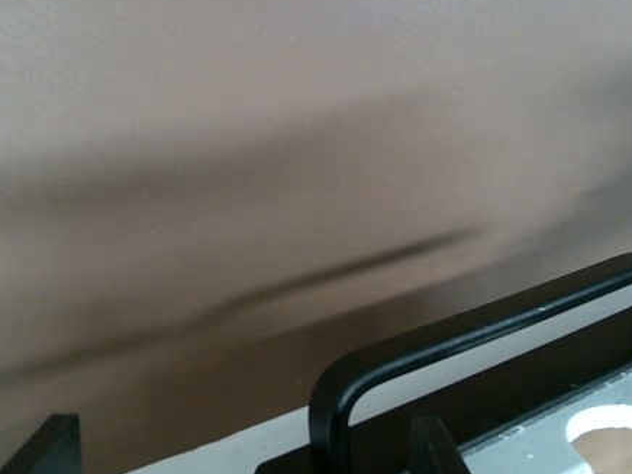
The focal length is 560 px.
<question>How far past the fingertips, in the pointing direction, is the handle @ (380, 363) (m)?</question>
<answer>The axial distance from the jaws to the handle @ (380, 363) is 0.008 m.</answer>
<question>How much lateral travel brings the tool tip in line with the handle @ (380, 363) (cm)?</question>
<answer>The left/right displacement of the handle @ (380, 363) relative to the tool tip is 4.0 cm to the right.</answer>
